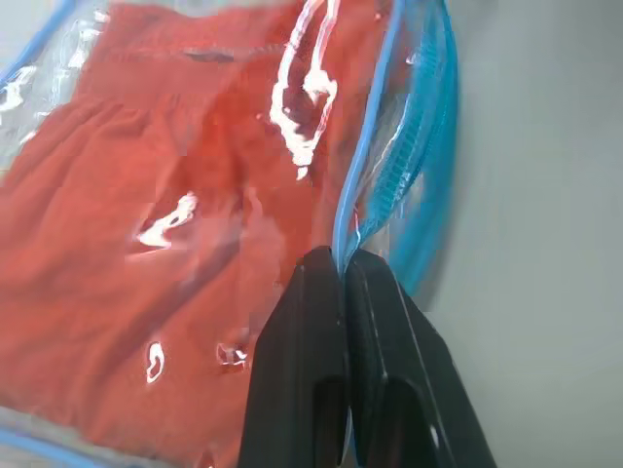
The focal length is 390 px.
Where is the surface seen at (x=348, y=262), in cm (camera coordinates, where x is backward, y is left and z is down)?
(-8.4, -0.8, 0.6)

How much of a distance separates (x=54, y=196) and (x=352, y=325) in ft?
0.52

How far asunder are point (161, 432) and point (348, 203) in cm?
8.3

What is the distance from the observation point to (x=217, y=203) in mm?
139

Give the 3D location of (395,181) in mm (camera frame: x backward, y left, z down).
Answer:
(-104, -23, -15)

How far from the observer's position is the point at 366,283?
73 millimetres

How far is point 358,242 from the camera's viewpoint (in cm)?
9.2

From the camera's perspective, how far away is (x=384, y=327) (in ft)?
0.21

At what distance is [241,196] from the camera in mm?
136

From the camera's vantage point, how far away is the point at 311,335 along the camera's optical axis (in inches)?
2.43

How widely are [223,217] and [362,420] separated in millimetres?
90

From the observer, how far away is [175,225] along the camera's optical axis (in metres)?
0.14

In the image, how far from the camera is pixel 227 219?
0.13 m

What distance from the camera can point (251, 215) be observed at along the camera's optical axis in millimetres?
131

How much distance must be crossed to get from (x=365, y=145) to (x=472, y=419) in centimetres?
6.9

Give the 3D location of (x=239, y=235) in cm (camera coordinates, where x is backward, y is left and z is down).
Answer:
(-12.9, 2.4, 0.0)
